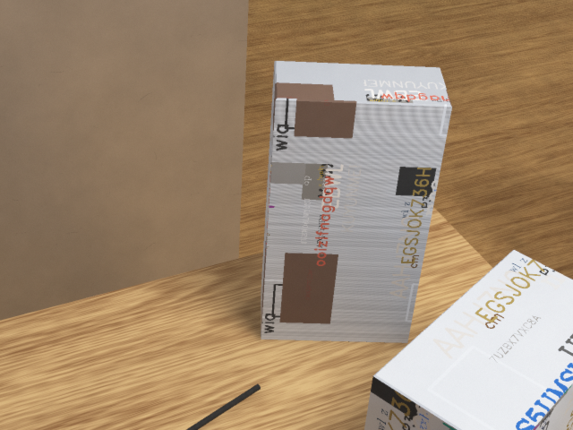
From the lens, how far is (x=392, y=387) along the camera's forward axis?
44.0 cm

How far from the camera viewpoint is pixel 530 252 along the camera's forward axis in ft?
5.910

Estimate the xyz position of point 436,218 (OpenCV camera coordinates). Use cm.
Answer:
(10.5, 0.2, 67.6)

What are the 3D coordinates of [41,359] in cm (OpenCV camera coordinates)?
(-13.9, 8.2, 54.6)

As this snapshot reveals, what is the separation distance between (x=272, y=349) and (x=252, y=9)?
2.097 m

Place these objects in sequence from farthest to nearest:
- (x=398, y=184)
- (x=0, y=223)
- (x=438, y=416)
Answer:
(x=0, y=223) → (x=398, y=184) → (x=438, y=416)

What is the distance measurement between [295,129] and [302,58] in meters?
1.908

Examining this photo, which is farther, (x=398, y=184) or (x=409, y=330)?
(x=409, y=330)

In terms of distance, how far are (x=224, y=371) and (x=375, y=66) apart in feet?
0.625

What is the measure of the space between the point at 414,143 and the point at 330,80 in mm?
53

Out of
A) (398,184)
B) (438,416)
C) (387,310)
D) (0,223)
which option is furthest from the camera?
(0,223)

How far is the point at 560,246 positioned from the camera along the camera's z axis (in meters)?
1.820

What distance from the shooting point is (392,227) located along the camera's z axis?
0.520 m

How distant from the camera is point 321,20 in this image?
2.535 m

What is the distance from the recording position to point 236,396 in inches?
20.97

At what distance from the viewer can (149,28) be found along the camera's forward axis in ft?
2.963

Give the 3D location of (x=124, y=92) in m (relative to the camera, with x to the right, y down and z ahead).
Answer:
(-0.157, -0.118, 0.931)

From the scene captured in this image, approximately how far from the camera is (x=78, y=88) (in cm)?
90.6

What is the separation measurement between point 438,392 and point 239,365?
149mm

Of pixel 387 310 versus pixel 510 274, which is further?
pixel 387 310

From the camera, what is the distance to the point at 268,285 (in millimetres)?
543
